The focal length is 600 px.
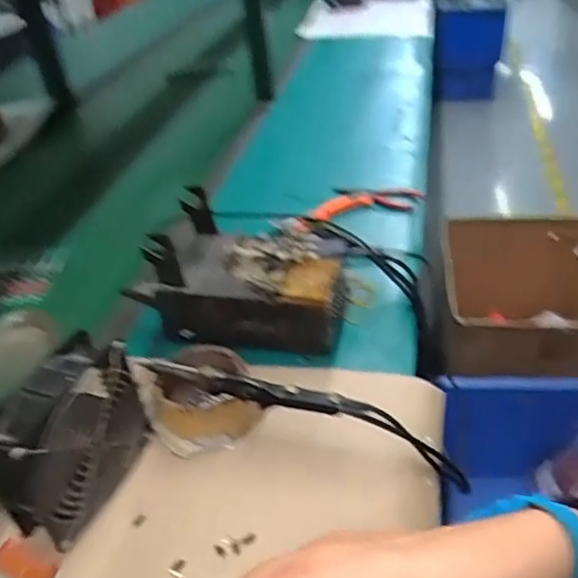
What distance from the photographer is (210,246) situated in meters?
0.663

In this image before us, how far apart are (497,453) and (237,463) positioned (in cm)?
85.0

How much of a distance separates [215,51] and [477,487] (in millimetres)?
1067

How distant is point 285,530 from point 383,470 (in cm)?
9.4

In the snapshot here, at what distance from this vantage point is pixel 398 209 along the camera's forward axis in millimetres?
828

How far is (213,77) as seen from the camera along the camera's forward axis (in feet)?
4.406

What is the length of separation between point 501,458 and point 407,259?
2.202 ft

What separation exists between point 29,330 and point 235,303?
18.7 cm

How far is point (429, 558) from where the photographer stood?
0.965 ft

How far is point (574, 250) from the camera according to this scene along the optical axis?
1.427m

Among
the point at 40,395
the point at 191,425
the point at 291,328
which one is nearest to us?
the point at 40,395

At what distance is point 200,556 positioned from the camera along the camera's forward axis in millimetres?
444

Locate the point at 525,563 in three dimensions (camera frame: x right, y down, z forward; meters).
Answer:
(0.118, 0.137, 0.295)

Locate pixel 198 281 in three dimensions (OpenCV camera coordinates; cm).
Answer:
(-8.8, -0.8, 60.1)

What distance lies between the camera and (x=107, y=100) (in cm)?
153.9

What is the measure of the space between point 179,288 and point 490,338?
0.778m

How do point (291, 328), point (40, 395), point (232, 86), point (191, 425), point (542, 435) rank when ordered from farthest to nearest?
point (232, 86)
point (542, 435)
point (291, 328)
point (191, 425)
point (40, 395)

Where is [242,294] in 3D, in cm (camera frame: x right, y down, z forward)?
(-4.4, 0.5, 58.6)

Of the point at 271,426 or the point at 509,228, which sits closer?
the point at 271,426

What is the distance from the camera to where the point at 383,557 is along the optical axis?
11.66 inches

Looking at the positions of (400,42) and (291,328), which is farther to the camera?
(400,42)

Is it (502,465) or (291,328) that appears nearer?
(291,328)

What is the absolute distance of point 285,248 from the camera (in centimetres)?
60.3
